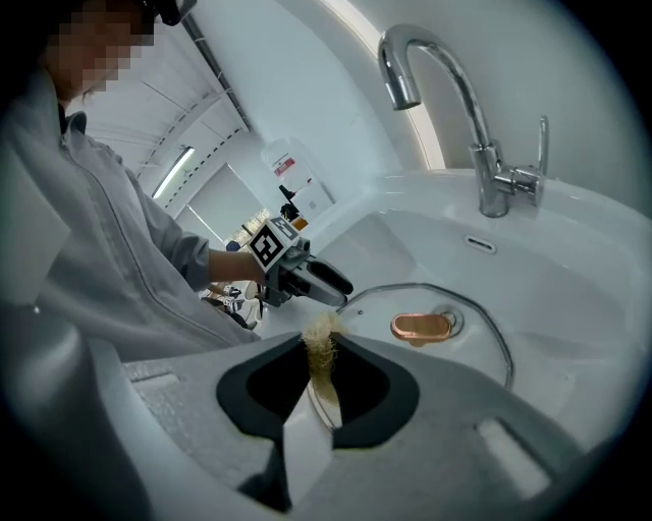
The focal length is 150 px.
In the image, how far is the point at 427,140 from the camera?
0.328 metres

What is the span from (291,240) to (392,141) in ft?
1.202

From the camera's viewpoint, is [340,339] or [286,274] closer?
[340,339]

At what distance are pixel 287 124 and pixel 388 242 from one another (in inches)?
44.74

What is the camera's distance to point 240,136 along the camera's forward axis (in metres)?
2.973

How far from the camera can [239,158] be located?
3.166m

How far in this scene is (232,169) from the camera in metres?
3.220

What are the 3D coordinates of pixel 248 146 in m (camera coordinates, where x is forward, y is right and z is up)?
(3.101, -1.873, 2.770)

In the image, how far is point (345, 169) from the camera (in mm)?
674

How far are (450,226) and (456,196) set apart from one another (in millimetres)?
77

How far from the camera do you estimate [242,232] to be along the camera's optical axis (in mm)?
3741

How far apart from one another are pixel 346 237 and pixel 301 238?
189 mm

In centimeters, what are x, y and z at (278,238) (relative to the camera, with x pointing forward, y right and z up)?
(22.7, -6.8, 2.9)

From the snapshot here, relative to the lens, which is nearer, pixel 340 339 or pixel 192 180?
pixel 340 339

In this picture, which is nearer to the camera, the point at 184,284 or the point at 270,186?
the point at 184,284

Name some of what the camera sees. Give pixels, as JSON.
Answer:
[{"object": "lid", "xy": [468, 350]}]

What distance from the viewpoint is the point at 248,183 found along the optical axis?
341.5cm

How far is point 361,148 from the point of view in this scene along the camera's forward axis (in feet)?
1.497
